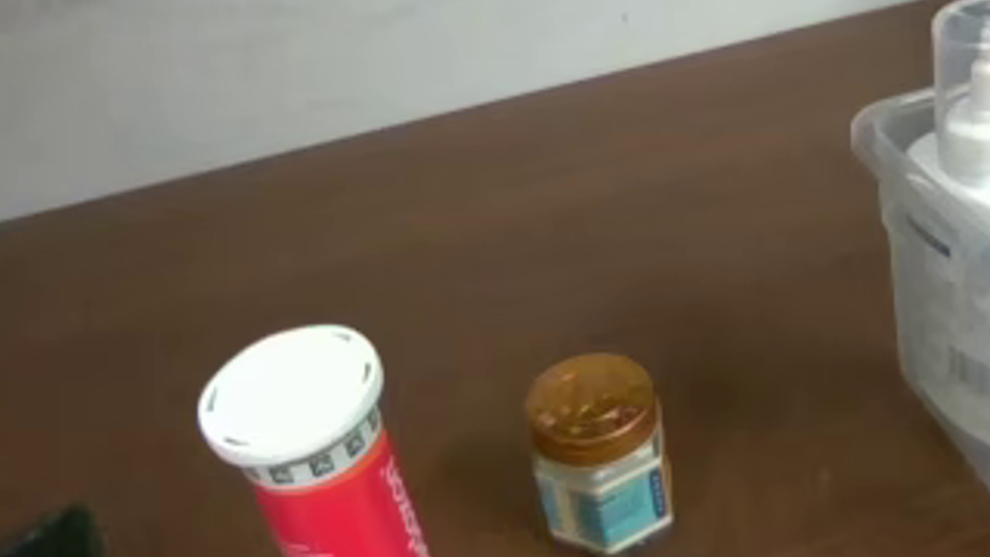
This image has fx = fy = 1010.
Q1. Pushing the white cap at (289, 394) over toward the small amber jar at (592, 397): left or right, camera view?
a) right b) left
A1. a)

Q2. Which side of the photo is the white cap at (289, 394) on, right or left?
a) left b) right
A2. a)

Q3. Which of the white cap at (289, 394) or the small amber jar at (592, 397) could the wrist camera touch with a longer straight move?
a) the small amber jar b) the white cap
A3. a)

